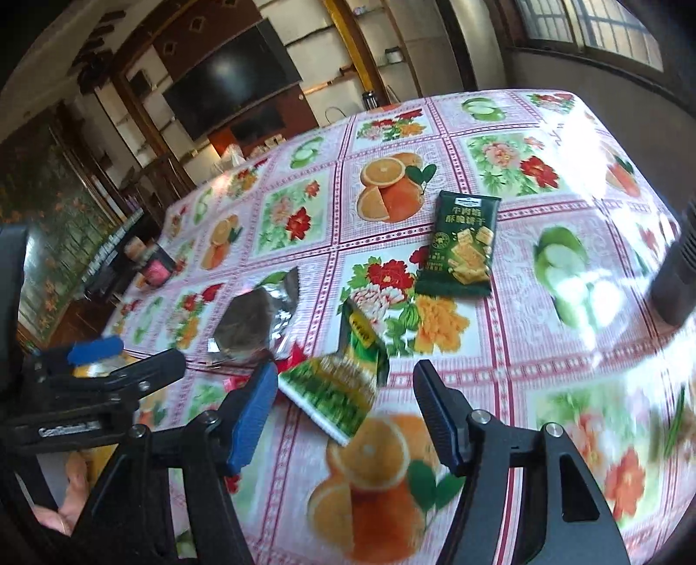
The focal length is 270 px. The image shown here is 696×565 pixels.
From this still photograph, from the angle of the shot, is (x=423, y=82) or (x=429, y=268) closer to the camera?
(x=429, y=268)

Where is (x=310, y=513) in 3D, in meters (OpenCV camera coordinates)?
(-0.019, 0.120, 0.109)

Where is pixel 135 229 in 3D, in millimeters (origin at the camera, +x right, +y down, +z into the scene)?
(-1405, -430, 1356)

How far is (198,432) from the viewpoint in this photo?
2.51 inches

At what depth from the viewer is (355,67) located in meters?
1.481

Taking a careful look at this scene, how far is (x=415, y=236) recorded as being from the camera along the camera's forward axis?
20.6cm

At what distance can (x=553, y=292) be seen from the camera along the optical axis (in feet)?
0.440

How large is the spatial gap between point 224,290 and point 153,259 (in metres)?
0.191

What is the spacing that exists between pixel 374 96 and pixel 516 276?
1.991 metres

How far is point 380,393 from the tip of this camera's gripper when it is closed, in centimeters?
3.2

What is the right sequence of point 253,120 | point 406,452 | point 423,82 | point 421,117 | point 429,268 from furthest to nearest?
point 253,120, point 423,82, point 421,117, point 429,268, point 406,452

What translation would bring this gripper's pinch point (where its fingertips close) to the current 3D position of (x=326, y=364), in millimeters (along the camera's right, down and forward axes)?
(-10, -1, 1)

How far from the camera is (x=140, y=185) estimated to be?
3.534ft

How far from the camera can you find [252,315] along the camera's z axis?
0.610 feet

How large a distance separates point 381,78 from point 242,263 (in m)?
2.012

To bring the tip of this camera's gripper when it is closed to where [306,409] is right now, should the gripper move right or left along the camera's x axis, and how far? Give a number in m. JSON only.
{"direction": "left", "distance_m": 0.021}

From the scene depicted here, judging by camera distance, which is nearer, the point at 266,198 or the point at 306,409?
the point at 306,409

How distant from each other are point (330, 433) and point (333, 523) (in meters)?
0.053

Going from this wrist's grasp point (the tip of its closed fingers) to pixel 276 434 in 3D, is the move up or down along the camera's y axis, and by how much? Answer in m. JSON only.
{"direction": "down", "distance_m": 0.052}

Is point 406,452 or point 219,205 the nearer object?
point 406,452

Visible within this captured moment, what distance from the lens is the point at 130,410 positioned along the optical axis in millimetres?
86

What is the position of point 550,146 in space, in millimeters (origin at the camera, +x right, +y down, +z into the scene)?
(204, -146, 177)

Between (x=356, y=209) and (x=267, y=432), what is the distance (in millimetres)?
202

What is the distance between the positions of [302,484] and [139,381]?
10.2 cm

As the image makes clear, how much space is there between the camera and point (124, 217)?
7.792ft

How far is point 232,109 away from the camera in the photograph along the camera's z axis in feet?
5.799

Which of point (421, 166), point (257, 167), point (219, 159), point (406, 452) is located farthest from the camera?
point (219, 159)
